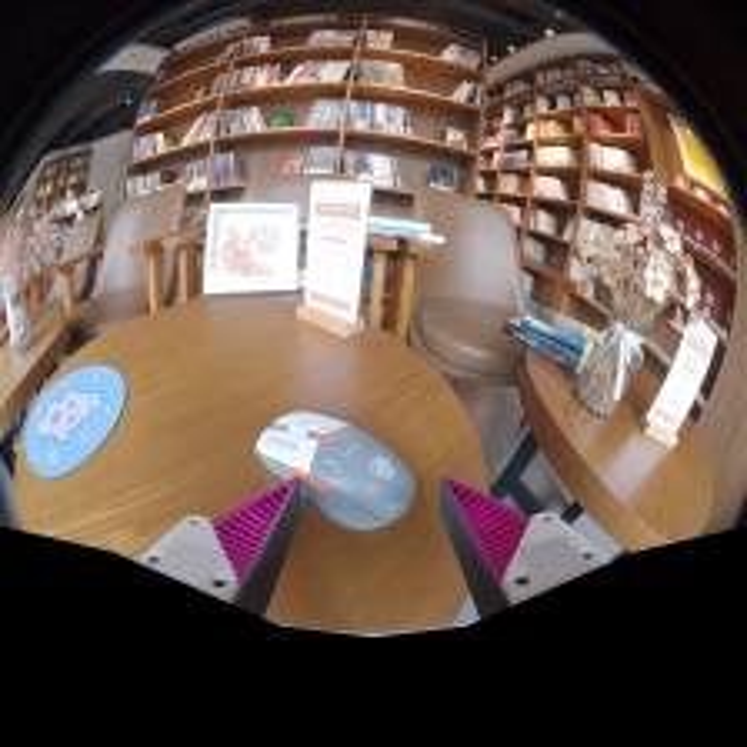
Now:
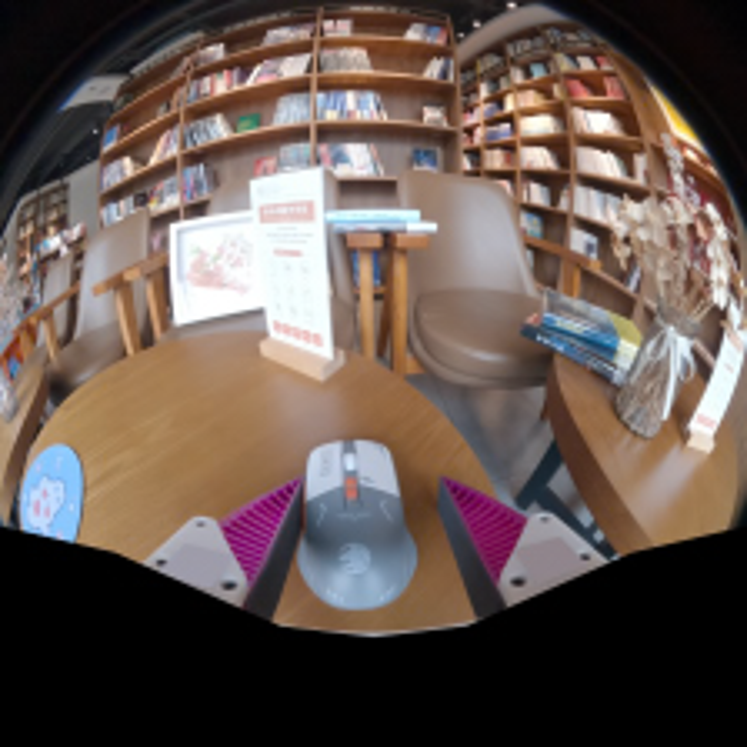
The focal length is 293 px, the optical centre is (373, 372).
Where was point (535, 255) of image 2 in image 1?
[534, 279]
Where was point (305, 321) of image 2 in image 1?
[338, 292]
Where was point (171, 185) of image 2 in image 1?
[199, 168]
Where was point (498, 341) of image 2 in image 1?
[485, 342]
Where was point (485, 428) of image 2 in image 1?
hidden
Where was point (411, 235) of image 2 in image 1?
[422, 243]
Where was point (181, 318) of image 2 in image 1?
[209, 288]
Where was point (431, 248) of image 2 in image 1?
[437, 258]
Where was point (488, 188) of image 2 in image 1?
[494, 212]
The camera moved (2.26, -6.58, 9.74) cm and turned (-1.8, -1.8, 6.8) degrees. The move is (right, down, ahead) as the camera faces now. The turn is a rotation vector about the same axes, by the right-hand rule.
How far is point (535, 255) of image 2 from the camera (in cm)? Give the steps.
Match in image 1: (534, 279)
Lens distortion: too large to triangulate
Depth ≈ 236.7 cm
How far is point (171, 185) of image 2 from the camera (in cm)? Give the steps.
Match in image 1: (199, 168)
Lens distortion: too large to triangulate
Depth ≈ 122.7 cm
